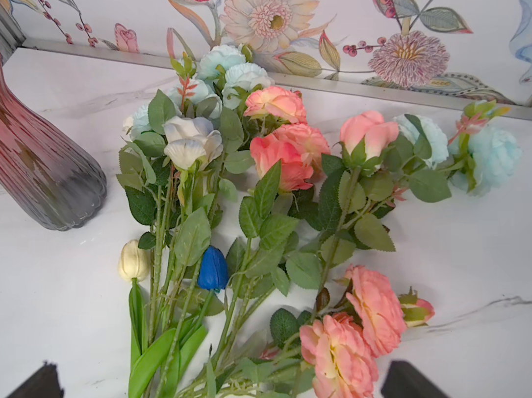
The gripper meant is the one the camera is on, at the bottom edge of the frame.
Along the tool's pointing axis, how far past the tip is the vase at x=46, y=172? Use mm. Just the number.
280
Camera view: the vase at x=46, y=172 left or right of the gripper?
left
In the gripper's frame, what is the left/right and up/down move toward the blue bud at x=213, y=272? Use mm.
10 left and 128 down
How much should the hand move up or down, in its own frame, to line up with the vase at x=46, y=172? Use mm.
49 down
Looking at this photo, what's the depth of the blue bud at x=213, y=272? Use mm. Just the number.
345
